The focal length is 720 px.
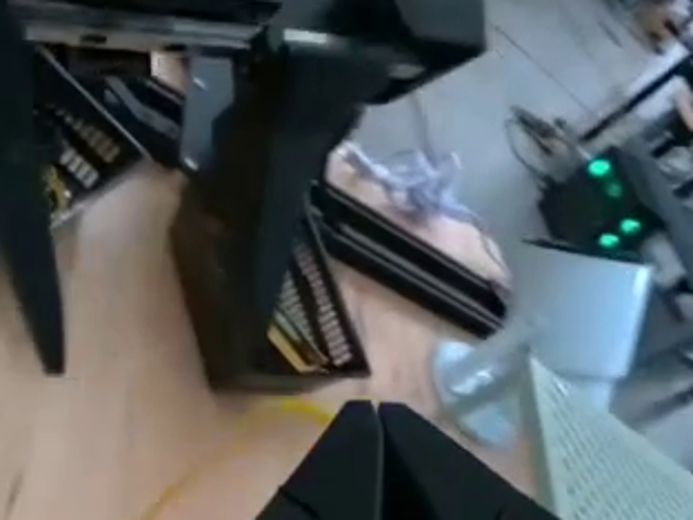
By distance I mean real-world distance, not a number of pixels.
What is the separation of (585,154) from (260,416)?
14.229ft

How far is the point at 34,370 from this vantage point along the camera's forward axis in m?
0.38

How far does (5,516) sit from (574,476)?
0.29 meters

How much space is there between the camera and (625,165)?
363.4cm

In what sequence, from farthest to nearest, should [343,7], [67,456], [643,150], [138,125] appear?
[643,150], [138,125], [67,456], [343,7]

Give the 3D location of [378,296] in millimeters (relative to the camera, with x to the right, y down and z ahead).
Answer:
(29, 34, 663)

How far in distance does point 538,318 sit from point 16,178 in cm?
48.6

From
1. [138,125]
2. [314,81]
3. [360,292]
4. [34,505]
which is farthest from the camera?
[360,292]

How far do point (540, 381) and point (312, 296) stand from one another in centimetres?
17.9

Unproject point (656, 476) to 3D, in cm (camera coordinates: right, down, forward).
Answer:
(20.4, 14.3, 47.5)

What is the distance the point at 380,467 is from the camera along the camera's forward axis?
81 millimetres

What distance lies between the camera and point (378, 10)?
0.646 feet

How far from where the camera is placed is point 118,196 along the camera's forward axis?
0.50 m

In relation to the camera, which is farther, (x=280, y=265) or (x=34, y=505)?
(x=34, y=505)

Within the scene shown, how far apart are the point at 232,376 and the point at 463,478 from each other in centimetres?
37.4

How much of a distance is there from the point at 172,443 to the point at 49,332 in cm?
27.6

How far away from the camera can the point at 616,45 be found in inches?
210.40

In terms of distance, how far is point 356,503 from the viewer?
71 millimetres

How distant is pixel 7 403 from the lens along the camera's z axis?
35.7cm

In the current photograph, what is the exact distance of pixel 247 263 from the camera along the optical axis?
0.18m

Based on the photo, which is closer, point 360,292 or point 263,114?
point 263,114

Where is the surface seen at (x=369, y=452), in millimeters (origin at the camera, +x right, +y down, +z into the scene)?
(3, 23, 84)

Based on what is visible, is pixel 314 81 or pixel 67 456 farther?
pixel 67 456
